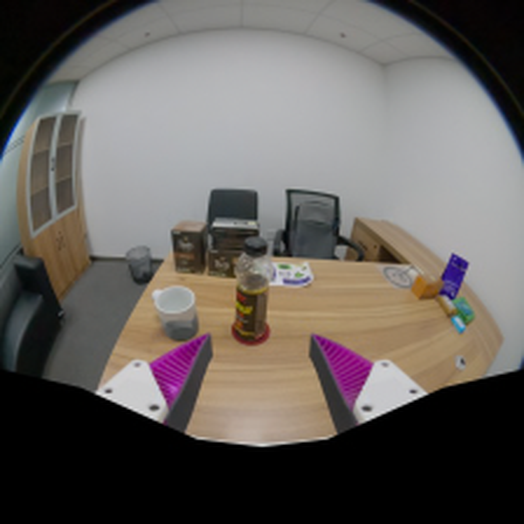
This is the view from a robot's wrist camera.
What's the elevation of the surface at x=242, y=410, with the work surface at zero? 0.0cm
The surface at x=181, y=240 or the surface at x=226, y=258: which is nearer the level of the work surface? the surface at x=226, y=258
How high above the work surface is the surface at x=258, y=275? 18.3cm
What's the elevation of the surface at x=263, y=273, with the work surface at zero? 18.5cm
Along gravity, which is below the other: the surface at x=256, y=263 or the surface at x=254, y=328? the surface at x=254, y=328
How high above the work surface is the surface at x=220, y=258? 6.4cm
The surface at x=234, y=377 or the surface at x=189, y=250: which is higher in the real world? the surface at x=189, y=250
